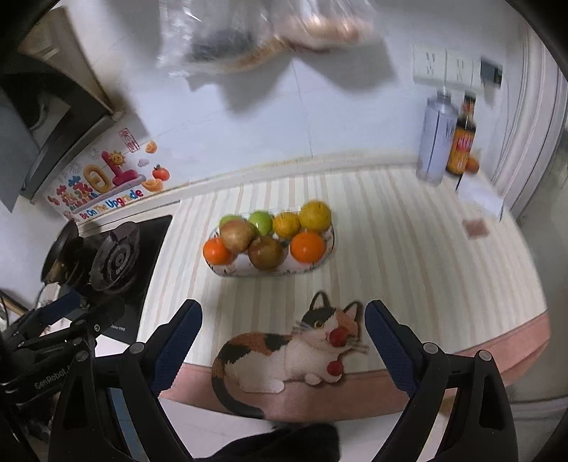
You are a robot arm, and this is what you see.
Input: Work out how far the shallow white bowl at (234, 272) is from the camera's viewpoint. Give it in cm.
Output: 43.7 centimetres
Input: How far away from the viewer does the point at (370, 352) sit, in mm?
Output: 306 millimetres
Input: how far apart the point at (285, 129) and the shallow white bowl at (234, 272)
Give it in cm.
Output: 34.6 centimetres
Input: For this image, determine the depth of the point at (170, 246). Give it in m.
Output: 0.547 metres
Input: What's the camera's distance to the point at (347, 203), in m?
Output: 0.490 metres
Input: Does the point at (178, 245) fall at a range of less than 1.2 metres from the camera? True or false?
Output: true
